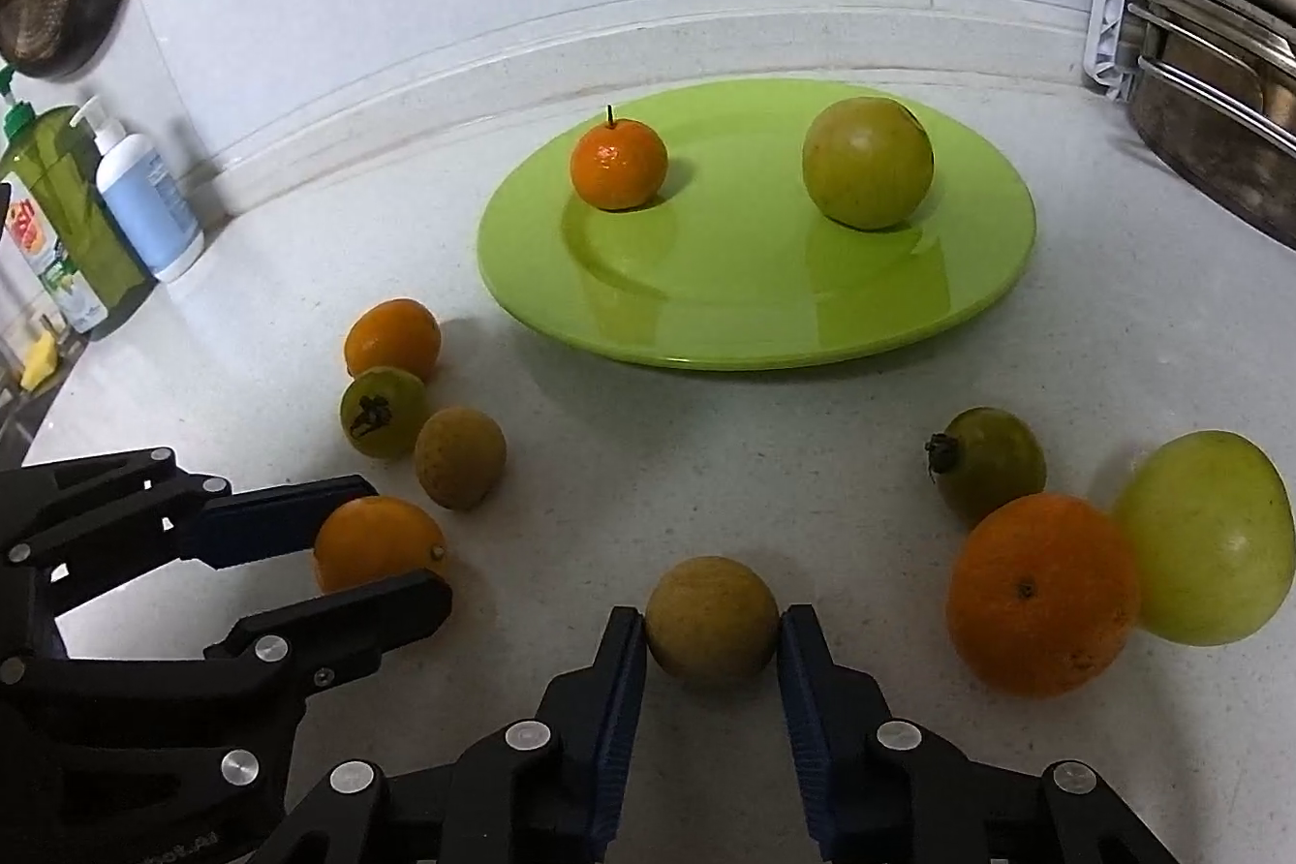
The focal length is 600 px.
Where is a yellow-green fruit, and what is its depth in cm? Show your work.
Location: (711, 615)
Opposite edges: (645, 621), (778, 621)
Apparent span = 778 - 645 = 133 px
Real span ≈ 2.6 cm
Distance from the camera = focal length × real span / apparent span = 600 × 2.6 / 133 = 11.7 cm
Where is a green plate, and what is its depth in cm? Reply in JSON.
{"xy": [727, 274], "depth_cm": 19.7}
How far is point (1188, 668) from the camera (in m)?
0.107
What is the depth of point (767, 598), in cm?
11.5
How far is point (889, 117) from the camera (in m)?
0.174
